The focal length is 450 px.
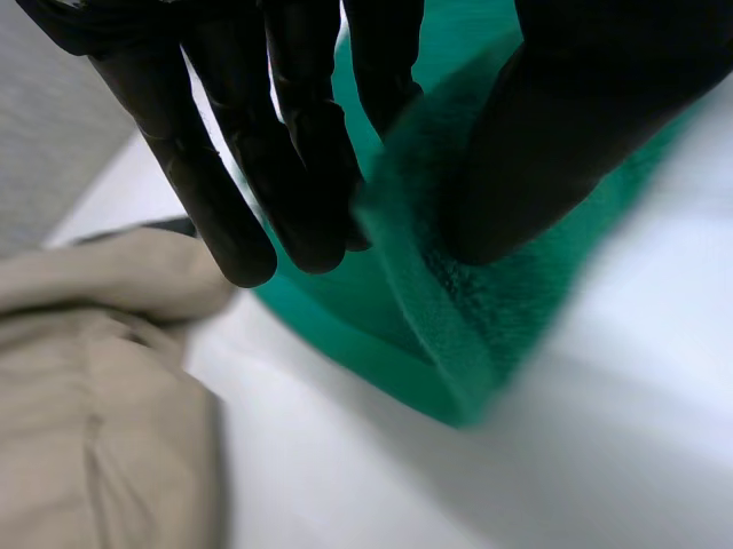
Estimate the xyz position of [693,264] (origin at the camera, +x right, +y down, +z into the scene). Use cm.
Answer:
(15.8, -0.7, 21.7)

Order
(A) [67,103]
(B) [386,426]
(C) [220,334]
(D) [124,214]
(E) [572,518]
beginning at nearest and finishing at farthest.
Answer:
(E) [572,518] < (B) [386,426] < (C) [220,334] < (D) [124,214] < (A) [67,103]

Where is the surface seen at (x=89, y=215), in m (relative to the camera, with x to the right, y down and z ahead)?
(-0.377, -0.085, 0.605)

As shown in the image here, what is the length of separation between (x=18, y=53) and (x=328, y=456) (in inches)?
27.14

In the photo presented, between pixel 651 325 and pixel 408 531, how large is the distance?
0.475 ft

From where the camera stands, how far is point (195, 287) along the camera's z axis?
1.061 feet

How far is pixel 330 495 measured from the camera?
21.4cm

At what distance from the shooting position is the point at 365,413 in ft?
0.753

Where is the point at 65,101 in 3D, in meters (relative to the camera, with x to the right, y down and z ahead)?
(-0.429, -0.253, 0.633)

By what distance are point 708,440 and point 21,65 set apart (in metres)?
0.805

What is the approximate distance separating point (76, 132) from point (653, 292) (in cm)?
74.5

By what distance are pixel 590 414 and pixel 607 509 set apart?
0.037 m

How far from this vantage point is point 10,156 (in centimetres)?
60.6

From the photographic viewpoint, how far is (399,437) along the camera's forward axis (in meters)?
0.217

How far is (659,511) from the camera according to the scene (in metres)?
0.169

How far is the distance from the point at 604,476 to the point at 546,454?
0.022 meters

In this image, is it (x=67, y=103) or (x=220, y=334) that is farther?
(x=67, y=103)

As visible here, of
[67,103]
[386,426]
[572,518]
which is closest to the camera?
[572,518]

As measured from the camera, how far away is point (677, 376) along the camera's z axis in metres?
0.191

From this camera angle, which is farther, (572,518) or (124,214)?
(124,214)

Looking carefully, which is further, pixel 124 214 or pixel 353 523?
pixel 124 214

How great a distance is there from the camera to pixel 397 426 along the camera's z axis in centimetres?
22.0

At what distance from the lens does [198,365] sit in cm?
29.4
